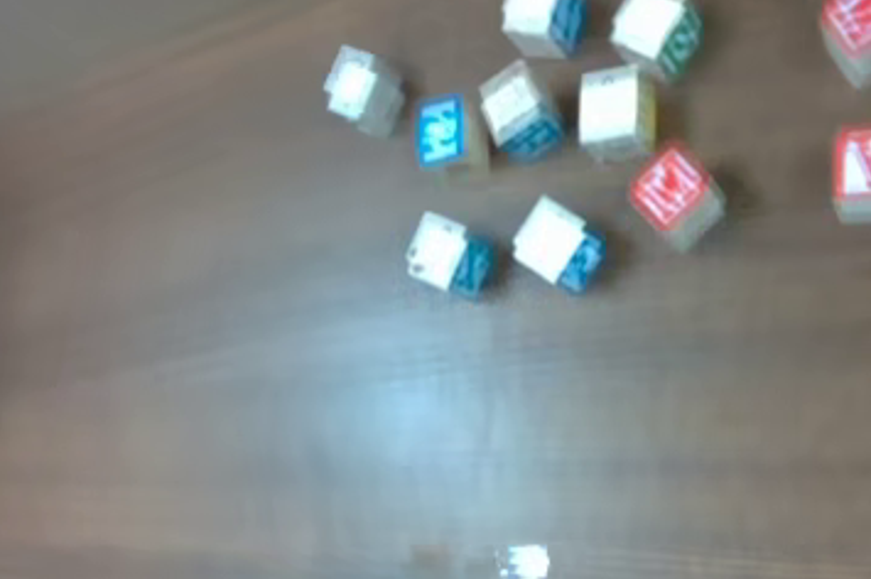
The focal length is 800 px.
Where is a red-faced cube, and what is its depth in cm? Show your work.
Location: (675, 197)
Edges: (648, 167), (708, 228)
Size in the image = sqrt((708 - 648)^2 + (228 - 167)^2) = 86 px
Real size: about 4.1 cm
Distance from the camera = focal length * real size / size in the image = 800 * 4.1 / 86 = 38.1 cm
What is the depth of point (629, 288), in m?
0.406
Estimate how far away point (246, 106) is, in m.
0.560
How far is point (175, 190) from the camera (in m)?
0.580
